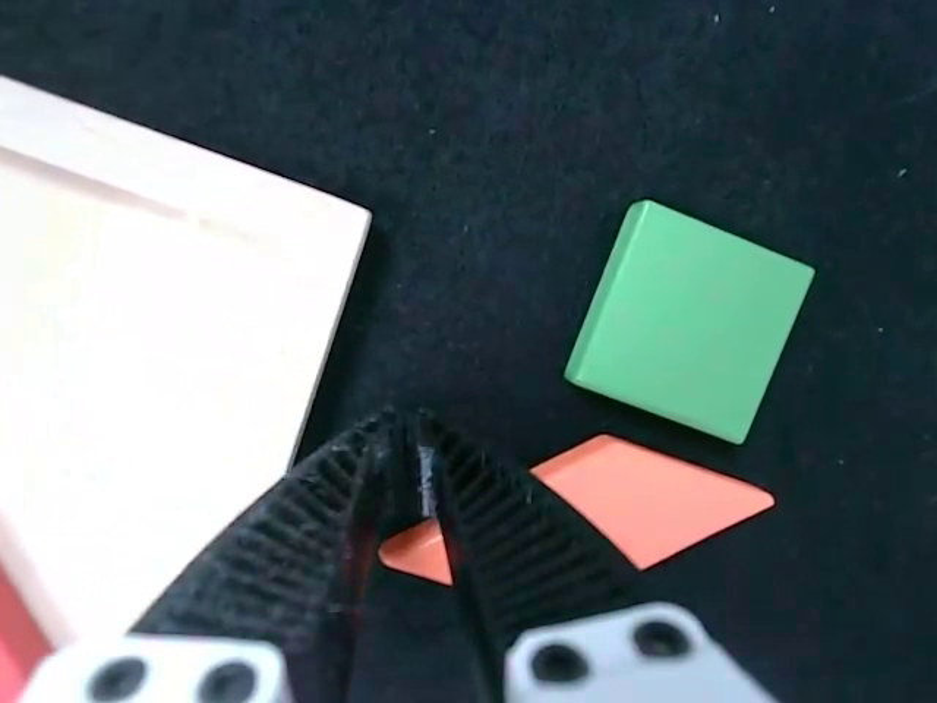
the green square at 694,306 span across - 3.7 centimeters.
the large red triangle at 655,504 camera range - 12.6 centimeters.
